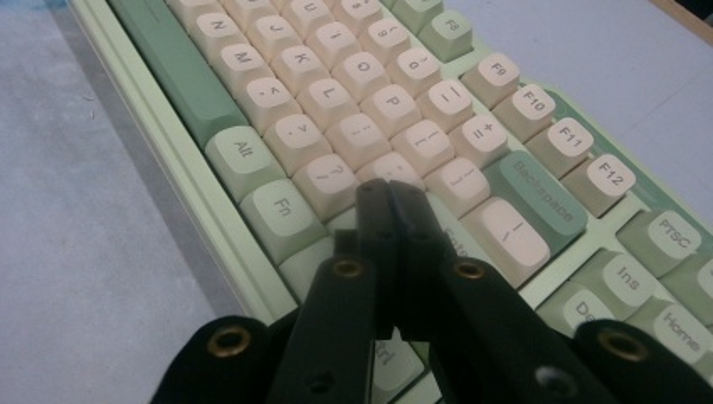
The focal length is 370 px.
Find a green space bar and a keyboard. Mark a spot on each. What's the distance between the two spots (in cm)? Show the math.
Green space bar: at (197, 93), depth: about 12.0 cm
Keyboard: at (298, 98), depth: about 13.1 cm
Gap across the image: about 3.2 cm
Depth gap = 13.1 - 12.0 = 1.1 cm
Straight-line distance = sqrt(gap across the image^2 + depth gap^2) = sqrt(3.2^2 + 1.1^2) = 3.4 cm
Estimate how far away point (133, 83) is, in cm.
12.7
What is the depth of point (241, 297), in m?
0.105
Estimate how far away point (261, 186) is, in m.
0.111
